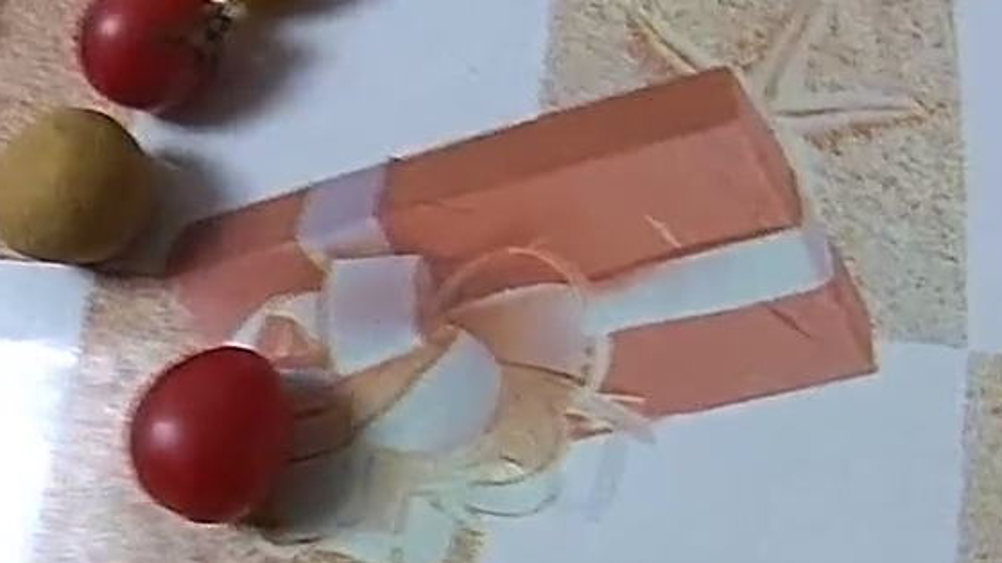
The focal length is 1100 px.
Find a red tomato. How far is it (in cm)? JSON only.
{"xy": [208, 440], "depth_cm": 14.2}
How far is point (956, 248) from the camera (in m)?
0.146
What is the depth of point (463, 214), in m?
0.162
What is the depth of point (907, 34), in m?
0.156
